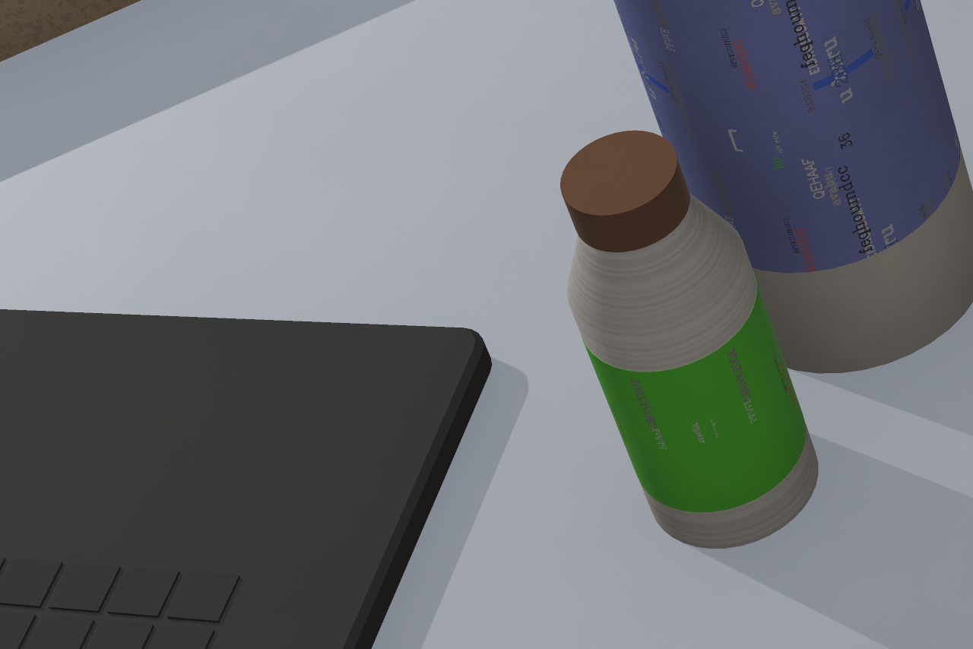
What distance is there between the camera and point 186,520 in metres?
0.97

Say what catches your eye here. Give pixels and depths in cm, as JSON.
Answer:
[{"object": "bottle", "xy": [683, 347], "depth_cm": 87.2}]

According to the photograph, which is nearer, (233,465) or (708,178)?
(708,178)

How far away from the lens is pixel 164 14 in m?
1.17

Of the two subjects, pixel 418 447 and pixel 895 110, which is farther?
pixel 418 447

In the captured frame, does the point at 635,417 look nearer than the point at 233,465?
Yes

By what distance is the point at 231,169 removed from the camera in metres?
1.10

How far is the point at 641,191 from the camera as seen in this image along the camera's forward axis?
854 mm

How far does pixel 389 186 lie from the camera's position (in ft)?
3.51

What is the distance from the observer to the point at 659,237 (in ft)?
2.82

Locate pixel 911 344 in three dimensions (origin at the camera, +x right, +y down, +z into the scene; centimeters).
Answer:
(11.6, 0.6, 95.1)

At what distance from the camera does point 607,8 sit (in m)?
1.10

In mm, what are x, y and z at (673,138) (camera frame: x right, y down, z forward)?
(49, -49, 919)

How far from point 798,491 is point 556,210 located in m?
0.15

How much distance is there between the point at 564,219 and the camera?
3.393 ft

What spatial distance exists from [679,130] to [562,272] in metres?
0.12

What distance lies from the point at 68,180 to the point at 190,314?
0.09 meters

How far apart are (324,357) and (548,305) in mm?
67
